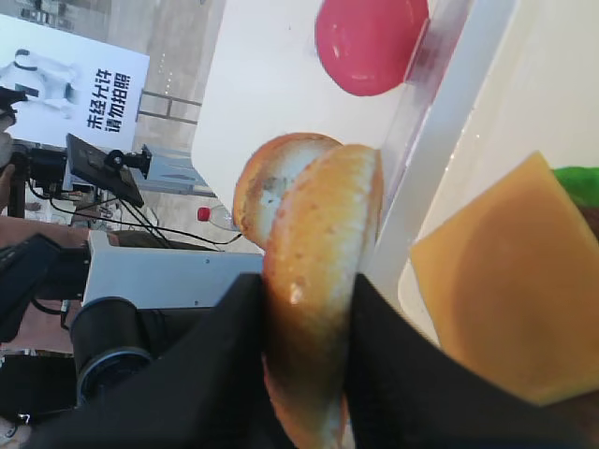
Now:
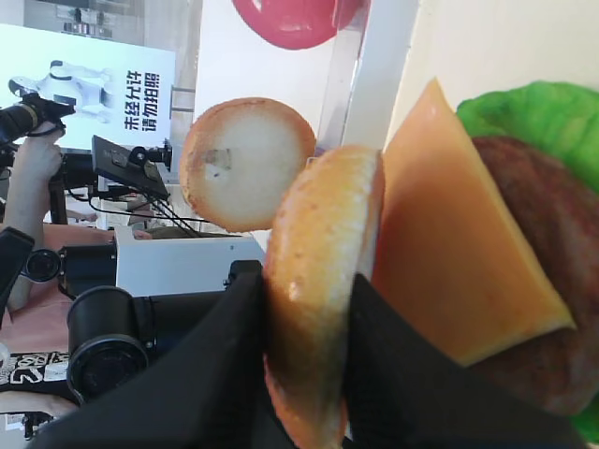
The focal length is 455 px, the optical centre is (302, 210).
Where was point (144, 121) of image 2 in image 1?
[109, 121]
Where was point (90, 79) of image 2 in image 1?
[57, 72]
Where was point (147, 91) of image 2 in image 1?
[115, 91]
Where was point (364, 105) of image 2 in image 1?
[425, 154]
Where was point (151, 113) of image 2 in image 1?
[116, 114]
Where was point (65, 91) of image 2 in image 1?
[28, 81]
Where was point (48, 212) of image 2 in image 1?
[6, 206]
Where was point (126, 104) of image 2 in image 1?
[92, 102]
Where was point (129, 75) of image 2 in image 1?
[99, 73]
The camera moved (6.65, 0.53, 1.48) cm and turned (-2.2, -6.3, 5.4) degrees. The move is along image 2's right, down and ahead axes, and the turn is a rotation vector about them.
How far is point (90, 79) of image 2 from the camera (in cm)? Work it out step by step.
In image 1: (57, 72)
Lens distortion: small
Corrected for the turn = (57, 72) rotated by (2.2, 6.3, -5.4) degrees = (104, 81)
Shift in x = 104 - 90 = 14 px
Pixels from centre = 104 - 302 = -198 px
Depth = (focal length * move right - pixels from centre * move ahead) / shift = (455 * 6.65 - (-198) * 1.48) / 14 = (3025.75 - (-293.04)) / 14 = 3318.79 / 14 = 237.1 cm
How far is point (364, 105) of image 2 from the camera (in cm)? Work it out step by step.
In image 1: (425, 154)
Lens distortion: small
Corrected for the turn = (425, 154) rotated by (2.2, 6.3, -5.4) degrees = (474, 120)
Shift in x = 474 - 364 = 110 px
Pixels from centre = 474 - 302 = 172 px
Depth = (focal length * move right - pixels from centre * move ahead) / shift = (455 * 6.65 - 172 * 1.48) / 110 = (3025.75 - 254.56) / 110 = 2771.19 / 110 = 25.2 cm
